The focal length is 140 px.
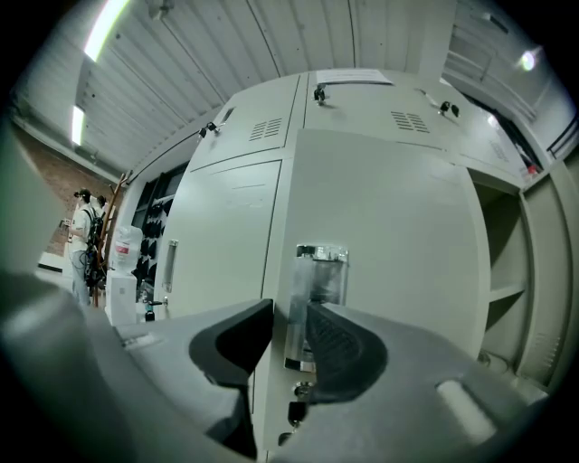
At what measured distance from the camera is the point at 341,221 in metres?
0.13

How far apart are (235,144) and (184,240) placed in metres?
0.23

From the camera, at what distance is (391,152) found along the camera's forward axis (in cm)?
15.5

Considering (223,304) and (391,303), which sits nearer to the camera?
(391,303)

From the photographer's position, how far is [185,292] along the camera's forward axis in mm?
197

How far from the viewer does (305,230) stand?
0.437 ft

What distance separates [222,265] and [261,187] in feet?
0.43

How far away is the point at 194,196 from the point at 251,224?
0.578ft

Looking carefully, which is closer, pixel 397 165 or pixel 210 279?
pixel 397 165

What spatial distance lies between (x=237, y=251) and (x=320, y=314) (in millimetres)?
145

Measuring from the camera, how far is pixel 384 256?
0.13 metres

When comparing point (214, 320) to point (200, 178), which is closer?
point (214, 320)

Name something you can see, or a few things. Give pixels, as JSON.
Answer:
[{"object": "recessed metal handle", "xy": [317, 285]}]

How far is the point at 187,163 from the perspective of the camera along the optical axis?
1.81 m

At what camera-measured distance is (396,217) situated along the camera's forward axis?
5.16 inches

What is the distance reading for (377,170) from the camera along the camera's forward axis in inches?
6.00

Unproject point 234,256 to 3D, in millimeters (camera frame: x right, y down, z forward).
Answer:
(-78, 34, 184)

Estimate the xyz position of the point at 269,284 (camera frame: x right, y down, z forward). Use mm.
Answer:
(-26, 64, 160)
